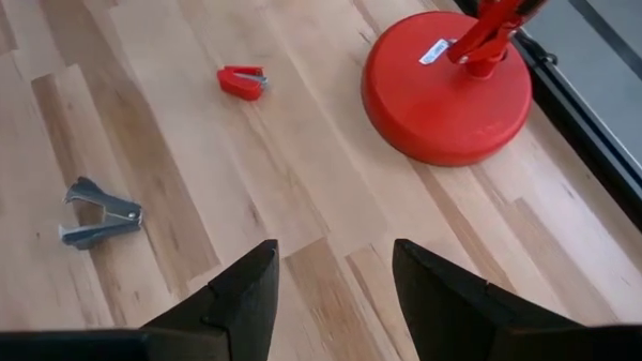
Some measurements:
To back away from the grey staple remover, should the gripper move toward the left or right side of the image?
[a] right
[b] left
a
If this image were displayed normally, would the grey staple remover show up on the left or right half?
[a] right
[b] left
b
